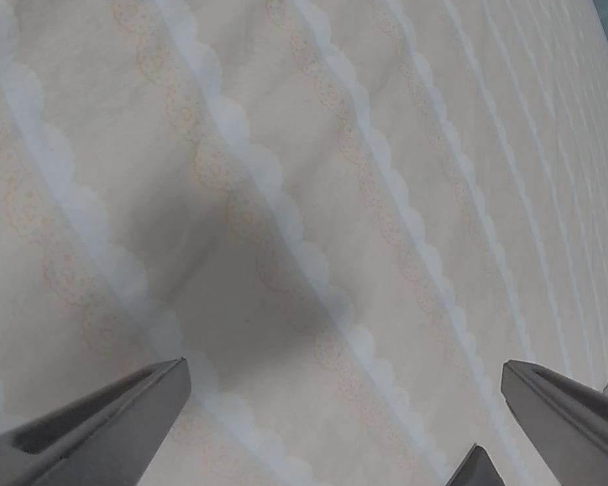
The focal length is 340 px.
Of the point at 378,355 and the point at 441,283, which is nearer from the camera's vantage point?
the point at 378,355

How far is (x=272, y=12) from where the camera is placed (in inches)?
6.18

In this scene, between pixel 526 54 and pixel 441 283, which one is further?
pixel 526 54

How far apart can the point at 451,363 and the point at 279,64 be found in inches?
9.21

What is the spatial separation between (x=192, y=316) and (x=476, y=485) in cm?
28.4

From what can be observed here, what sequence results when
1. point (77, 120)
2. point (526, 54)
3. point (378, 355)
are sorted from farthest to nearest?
1. point (526, 54)
2. point (378, 355)
3. point (77, 120)

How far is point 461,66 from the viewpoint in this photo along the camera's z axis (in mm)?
240

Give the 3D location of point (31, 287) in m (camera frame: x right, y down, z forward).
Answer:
(-0.104, 0.019, 0.113)

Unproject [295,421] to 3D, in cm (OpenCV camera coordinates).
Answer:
(-0.6, 9.5, 17.3)

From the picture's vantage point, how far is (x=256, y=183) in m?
0.159

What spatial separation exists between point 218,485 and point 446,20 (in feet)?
1.157

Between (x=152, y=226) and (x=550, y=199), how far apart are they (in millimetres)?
396

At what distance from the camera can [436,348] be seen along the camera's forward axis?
0.227 m

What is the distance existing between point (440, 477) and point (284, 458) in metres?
0.158

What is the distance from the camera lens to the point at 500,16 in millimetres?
282

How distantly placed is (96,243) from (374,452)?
0.651ft

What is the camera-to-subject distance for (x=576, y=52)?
440 mm

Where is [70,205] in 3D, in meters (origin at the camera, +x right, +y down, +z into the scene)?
(-0.091, -0.013, 0.120)

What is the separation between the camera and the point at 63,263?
119mm

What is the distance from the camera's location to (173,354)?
13.8cm

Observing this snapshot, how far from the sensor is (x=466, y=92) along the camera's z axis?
0.797ft

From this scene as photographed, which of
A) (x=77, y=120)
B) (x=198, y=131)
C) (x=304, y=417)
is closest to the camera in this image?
(x=77, y=120)

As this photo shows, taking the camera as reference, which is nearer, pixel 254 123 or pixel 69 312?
pixel 69 312
